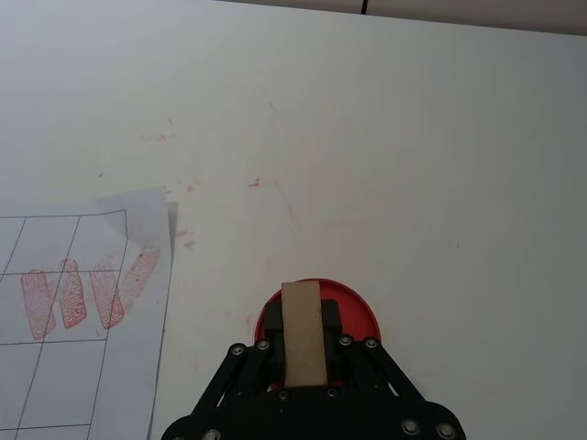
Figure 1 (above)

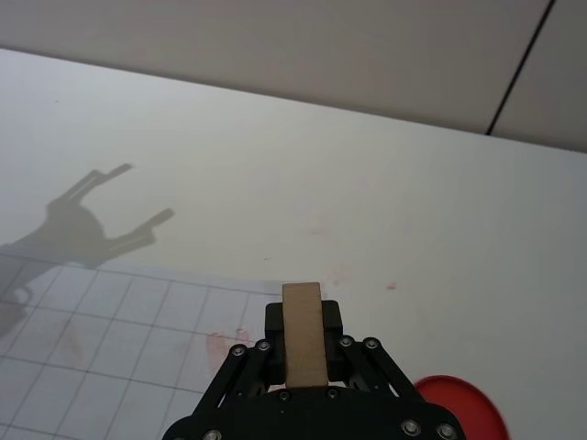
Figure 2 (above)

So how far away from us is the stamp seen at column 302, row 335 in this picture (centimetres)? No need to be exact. 15 cm
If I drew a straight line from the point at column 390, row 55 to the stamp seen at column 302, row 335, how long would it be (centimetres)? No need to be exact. 31 cm
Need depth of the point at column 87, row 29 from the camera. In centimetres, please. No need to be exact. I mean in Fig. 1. 31 cm
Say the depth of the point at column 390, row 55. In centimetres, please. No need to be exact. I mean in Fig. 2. 36 cm
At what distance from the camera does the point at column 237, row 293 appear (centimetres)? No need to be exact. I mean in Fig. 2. 29 cm
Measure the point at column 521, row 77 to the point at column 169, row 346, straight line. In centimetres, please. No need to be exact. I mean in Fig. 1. 33 cm
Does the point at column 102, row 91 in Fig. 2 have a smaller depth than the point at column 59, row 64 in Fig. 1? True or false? false
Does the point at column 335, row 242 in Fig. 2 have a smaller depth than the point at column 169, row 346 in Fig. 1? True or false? false
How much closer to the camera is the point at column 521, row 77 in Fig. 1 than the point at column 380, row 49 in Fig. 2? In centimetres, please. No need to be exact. 6 cm
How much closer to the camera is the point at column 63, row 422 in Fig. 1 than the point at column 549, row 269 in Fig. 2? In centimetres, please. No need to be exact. 11 cm
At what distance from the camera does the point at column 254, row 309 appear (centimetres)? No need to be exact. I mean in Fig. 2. 28 cm
